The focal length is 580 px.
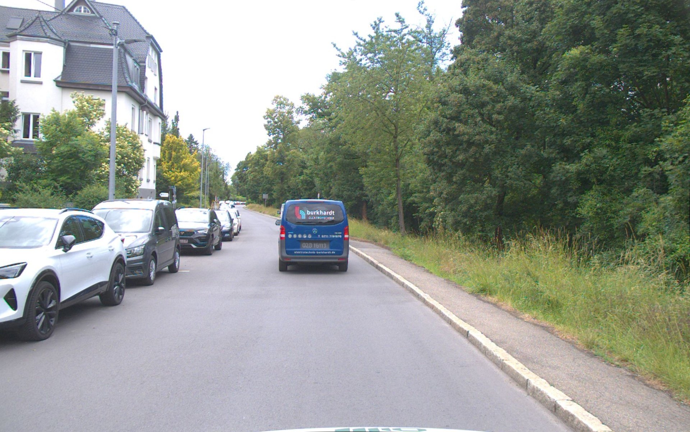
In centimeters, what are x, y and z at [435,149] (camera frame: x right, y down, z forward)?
(309, -218, 2125)

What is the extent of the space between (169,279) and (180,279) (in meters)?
0.44

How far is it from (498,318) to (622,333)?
1534mm

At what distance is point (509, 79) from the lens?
809 inches

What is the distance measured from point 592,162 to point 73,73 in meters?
35.0

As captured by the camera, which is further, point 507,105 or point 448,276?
point 507,105

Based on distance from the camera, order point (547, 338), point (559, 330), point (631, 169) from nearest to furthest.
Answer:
point (547, 338)
point (559, 330)
point (631, 169)

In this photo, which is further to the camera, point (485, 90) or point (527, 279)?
point (485, 90)

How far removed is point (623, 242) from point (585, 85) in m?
4.81

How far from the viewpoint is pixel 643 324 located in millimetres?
6792

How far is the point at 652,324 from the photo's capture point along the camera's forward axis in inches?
233

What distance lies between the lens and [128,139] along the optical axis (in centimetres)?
3581

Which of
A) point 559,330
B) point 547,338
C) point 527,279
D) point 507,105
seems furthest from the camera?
point 507,105

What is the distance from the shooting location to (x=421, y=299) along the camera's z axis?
9.69 meters

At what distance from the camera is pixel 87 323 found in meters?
6.45

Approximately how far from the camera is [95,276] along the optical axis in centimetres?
906

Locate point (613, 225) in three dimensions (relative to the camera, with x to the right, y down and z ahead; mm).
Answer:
(7774, 354, 17152)

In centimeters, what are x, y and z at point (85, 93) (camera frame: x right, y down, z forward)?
(-1844, -786, 4037)

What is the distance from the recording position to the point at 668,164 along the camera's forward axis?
15.6 metres

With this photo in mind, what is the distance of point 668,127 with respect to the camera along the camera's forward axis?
52.9ft

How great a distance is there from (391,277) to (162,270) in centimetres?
514

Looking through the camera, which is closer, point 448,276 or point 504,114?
point 448,276

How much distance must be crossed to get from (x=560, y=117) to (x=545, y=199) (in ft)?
14.2
